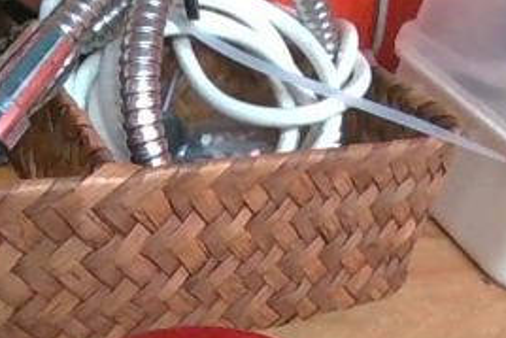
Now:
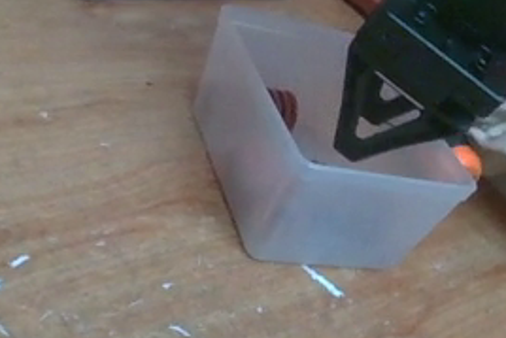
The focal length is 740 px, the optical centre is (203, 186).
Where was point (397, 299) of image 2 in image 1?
out of view
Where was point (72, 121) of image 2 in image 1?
out of view
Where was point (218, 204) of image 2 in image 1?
out of view
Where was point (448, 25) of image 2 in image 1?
out of view
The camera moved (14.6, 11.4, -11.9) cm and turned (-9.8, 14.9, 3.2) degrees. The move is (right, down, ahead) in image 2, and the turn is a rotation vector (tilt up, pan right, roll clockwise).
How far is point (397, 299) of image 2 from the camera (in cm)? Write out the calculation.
In image 1: out of view, so can't triangulate
Depth ~ 39.9 cm
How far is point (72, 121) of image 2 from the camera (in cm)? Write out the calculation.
In image 1: out of view, so can't triangulate
Depth ~ 41.1 cm
